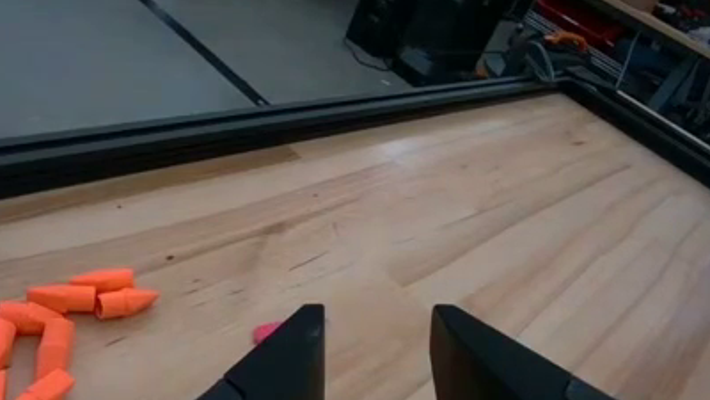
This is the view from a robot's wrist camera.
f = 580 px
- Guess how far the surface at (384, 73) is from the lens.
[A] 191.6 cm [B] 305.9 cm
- [B]
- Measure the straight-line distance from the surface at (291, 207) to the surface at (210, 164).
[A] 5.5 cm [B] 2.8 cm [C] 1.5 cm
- [A]
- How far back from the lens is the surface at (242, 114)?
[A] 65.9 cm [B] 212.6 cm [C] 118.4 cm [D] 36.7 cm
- [D]
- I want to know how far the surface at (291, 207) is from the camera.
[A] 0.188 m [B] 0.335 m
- [B]
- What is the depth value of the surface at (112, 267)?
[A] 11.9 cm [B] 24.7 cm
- [B]
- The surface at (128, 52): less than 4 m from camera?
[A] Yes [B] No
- [A]
